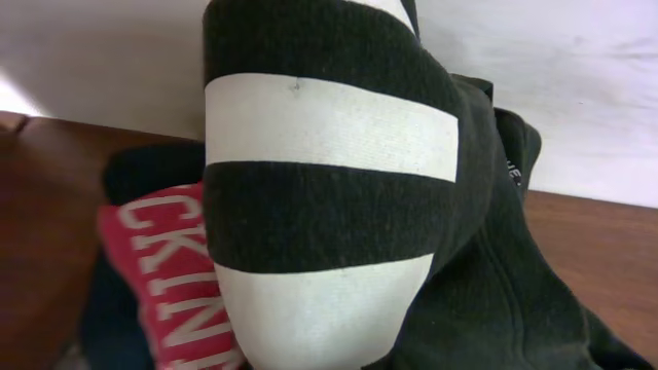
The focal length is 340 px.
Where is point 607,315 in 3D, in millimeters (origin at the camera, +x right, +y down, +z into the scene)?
(254, 118, 302)

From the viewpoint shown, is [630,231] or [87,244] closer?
[87,244]

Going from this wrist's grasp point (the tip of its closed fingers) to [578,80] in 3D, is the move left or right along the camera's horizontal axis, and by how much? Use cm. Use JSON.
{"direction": "right", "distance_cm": 18.0}

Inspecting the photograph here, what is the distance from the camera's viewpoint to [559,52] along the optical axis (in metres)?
0.221

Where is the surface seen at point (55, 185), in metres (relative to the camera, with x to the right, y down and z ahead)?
(-0.275, 0.000, 0.330)

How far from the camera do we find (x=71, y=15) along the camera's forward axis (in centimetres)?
24.8

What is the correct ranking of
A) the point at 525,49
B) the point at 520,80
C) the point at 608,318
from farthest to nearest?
the point at 608,318 > the point at 520,80 > the point at 525,49

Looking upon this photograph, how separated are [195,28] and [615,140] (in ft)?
1.166

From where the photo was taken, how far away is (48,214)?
1.034ft

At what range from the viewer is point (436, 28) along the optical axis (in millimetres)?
218

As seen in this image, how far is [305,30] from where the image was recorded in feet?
0.177

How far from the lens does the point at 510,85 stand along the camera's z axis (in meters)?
0.250

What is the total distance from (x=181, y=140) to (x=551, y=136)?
366mm

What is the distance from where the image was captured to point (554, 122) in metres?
0.276

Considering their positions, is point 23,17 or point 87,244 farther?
point 87,244

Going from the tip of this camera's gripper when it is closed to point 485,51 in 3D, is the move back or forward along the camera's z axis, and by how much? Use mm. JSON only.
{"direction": "forward", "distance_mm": 132}

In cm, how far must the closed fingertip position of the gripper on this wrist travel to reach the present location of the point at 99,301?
17.4

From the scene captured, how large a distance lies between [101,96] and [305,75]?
35.6 centimetres

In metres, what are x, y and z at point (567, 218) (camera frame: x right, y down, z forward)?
(0.250, 0.034, 0.348)

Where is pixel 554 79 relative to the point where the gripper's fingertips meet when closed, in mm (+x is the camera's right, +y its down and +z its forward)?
(164, -111, 144)

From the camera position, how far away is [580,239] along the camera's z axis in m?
0.336

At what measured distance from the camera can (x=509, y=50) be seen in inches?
8.84

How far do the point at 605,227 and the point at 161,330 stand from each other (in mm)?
413

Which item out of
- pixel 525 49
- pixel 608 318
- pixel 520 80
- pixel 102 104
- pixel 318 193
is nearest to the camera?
pixel 318 193

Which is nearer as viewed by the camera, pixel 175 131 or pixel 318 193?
pixel 318 193

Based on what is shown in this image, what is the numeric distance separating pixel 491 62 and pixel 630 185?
23.3 centimetres
